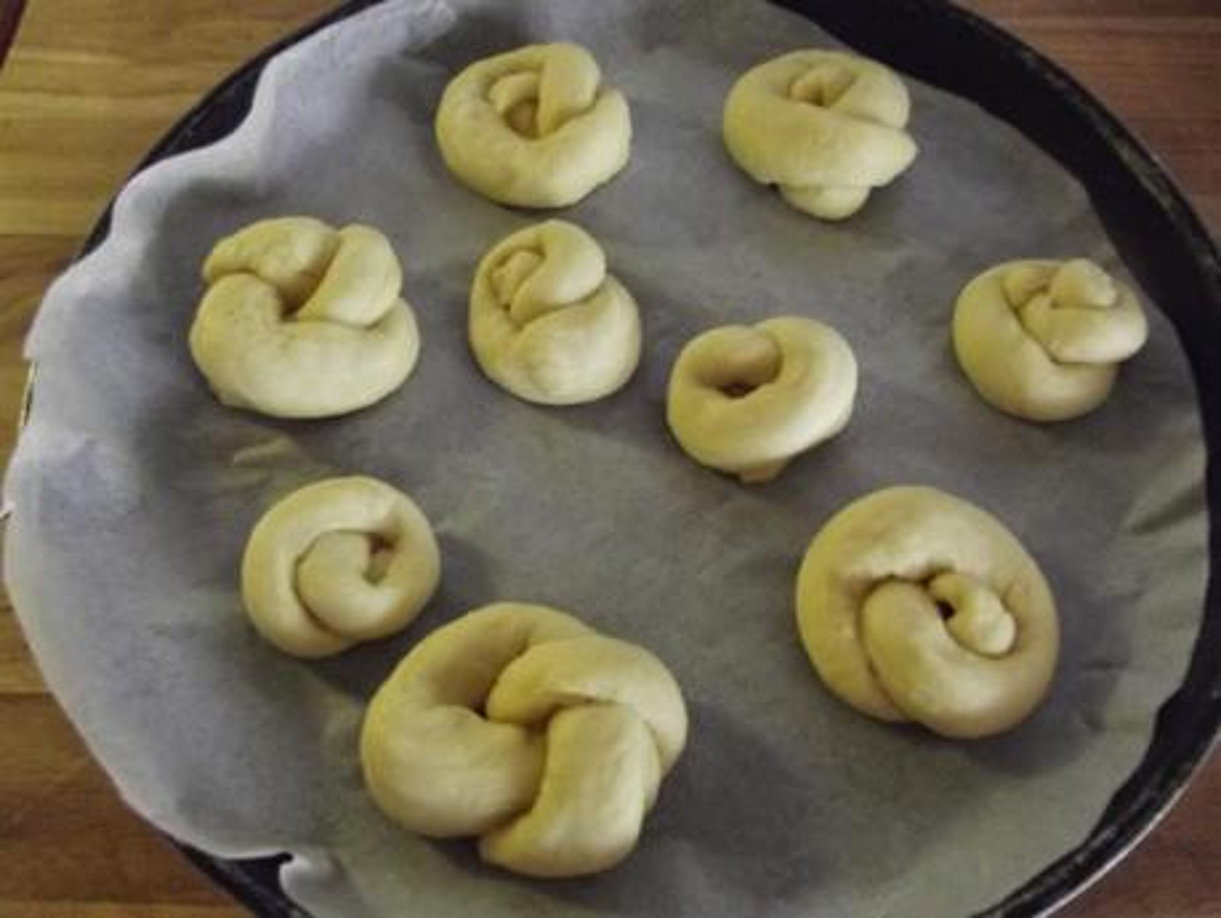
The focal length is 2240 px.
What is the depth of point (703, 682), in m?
0.679
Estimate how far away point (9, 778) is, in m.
0.657
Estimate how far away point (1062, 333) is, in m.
0.720
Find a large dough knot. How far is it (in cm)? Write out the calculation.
Position in the image: (525, 738)
Edges: (363, 730), (682, 749)
Span in pixels = sqrt((682 - 363)^2 + (749 - 730)^2) = 320 px
True span: about 9.0 cm
Distance from the camera = focal length * true span / span in pixels = 2240 * 9.0 / 320 = 63.0 cm
